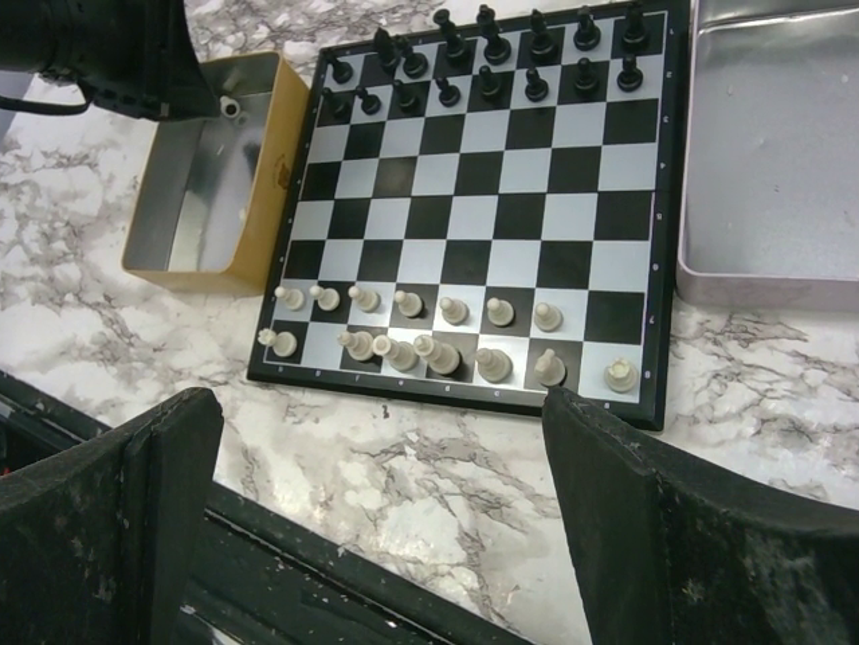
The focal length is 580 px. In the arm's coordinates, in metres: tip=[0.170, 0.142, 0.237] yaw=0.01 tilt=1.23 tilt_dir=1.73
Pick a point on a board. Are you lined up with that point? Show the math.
Board: at (477, 200)
Spot straight below the gripper: (538, 469)
Gap right in the picture ≈ -0.022 m
Gap up in the picture ≈ 0.174 m
Picture right, in the arm's axes = (cos(yaw), sin(yaw)) = (cos(0.01), sin(0.01)) = (1.000, 0.010)
Picture up, in the arm's axes = (-sin(yaw), cos(yaw)) = (-0.010, 1.000)
Move = gap right × picture right + gap up × picture up = -0.022 × (1.000, 0.010) + 0.174 × (-0.010, 1.000) = (-0.024, 0.174) m
Target = tip + move = (0.170, 0.142) + (-0.024, 0.174) = (0.146, 0.316) m
Length of the move = √((-0.024)² + 0.174²) = 0.176 m
Lined up (within 0.02 m)? 0.176 ≥ 0.02, so no
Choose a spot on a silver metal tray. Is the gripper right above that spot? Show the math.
Silver metal tray: at (820, 214)
Spot straight below the gripper: (538, 469)
Gap right in the picture ≈ 0.167 m
Gap up in the picture ≈ 0.130 m
Picture right, in the arm's axes = (cos(yaw), sin(yaw)) = (cos(0.01), sin(0.01)) = (1.000, 0.010)
Picture up, in the arm's axes = (-sin(yaw), cos(yaw)) = (-0.010, 1.000)
Move = gap right × picture right + gap up × picture up = 0.167 × (1.000, 0.010) + 0.130 × (-0.010, 1.000) = (0.166, 0.132) m
Target = tip + move = (0.170, 0.142) + (0.166, 0.132) = (0.336, 0.274) m
Length of the move = √(0.166² + 0.132²) = 0.212 m
Lined up (within 0.02 m)? 0.212 ≥ 0.02, so no
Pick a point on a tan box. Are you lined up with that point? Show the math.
Tan box: at (219, 161)
Spot straight below the gripper: (538, 469)
Gap right in the picture ≈ -0.255 m
Gap up in the picture ≈ 0.274 m
Picture right, in the arm's axes = (cos(yaw), sin(yaw)) = (cos(0.01), sin(0.01)) = (1.000, 0.010)
Picture up, in the arm's axes = (-sin(yaw), cos(yaw)) = (-0.010, 1.000)
Move = gap right × picture right + gap up × picture up = -0.255 × (1.000, 0.010) + 0.274 × (-0.010, 1.000) = (-0.258, 0.271) m
Target = tip + move = (0.170, 0.142) + (-0.258, 0.271) = (-0.088, 0.413) m
Length of the move = √((-0.258)² + 0.271²) = 0.374 m
Lined up (within 0.02 m)? 0.374 ≥ 0.02, so no
